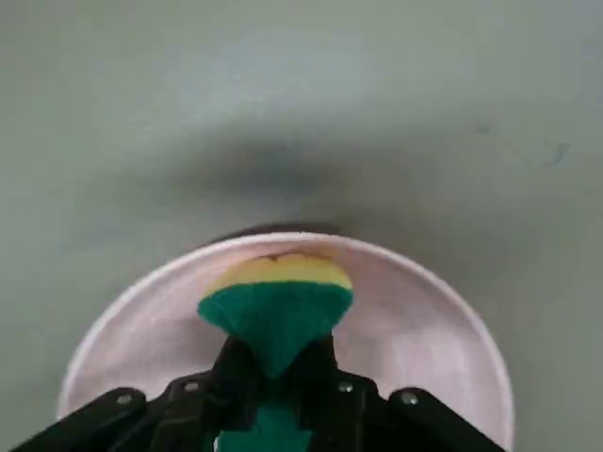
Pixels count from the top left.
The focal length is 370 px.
the spot at pixel <536, 206> depth: 6.6 inches
camera-to-spot at pixel <271, 95> distance: 6.0 inches
range the spot at pixel <492, 86> to the spot at pixel <536, 206>: 2.3 inches
sensor-to-spot at pixel <300, 166> distance: 6.2 inches
